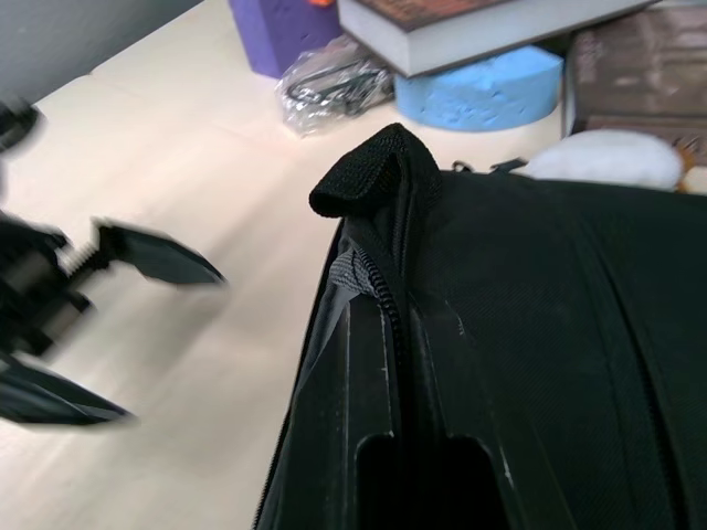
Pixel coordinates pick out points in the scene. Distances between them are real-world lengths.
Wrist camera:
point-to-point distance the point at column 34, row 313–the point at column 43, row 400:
6.2cm
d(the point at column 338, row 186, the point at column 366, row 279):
2.9cm
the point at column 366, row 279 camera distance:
9.0cm
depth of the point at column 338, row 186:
10.7cm
